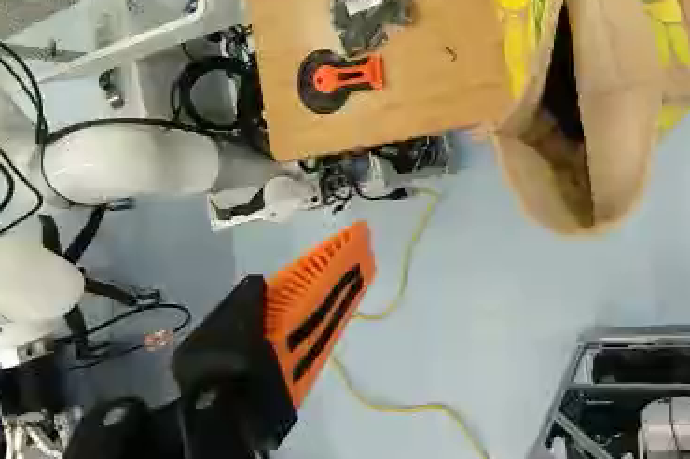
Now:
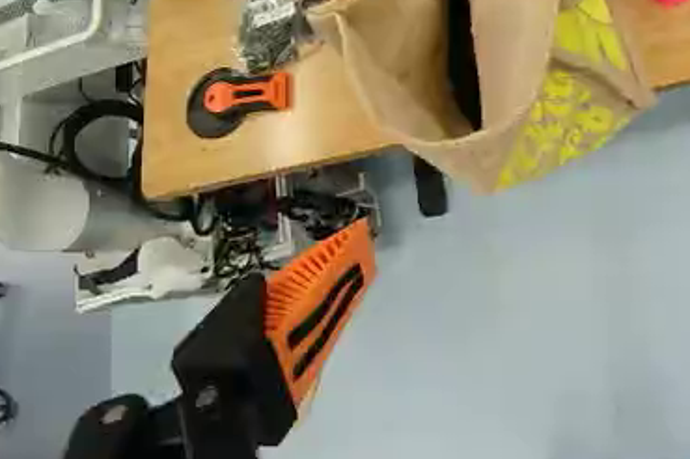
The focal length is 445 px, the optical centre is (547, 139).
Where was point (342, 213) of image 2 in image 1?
[419, 144]
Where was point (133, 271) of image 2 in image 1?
[261, 205]
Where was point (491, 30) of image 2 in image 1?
[598, 111]
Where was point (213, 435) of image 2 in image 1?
on the gripper
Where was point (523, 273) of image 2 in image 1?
hidden
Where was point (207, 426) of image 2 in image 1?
on the gripper
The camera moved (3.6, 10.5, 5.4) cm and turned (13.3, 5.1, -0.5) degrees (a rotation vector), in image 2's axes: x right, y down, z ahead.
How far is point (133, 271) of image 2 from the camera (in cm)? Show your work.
Same point in image 1: (261, 205)
Lens distortion: too large to triangulate
Depth: about 78.4 cm
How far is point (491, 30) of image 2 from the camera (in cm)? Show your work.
Same point in image 1: (598, 111)
Lens distortion: small
With the camera's turn undone = (598, 111) rotated by (-13.3, -5.1, 0.5) degrees = (558, 215)
Shift in y = 215 - 30 = 185 px
Pixels from centre = 215 - 139 = 76 px
Depth = (focal length * move down - pixels from centre * move ahead) / shift = (445 * 10.5 - 76 * 5.4) / 185 = (4672.5 - 410.4) / 185 = 4262.1 / 185 = 23.0 cm
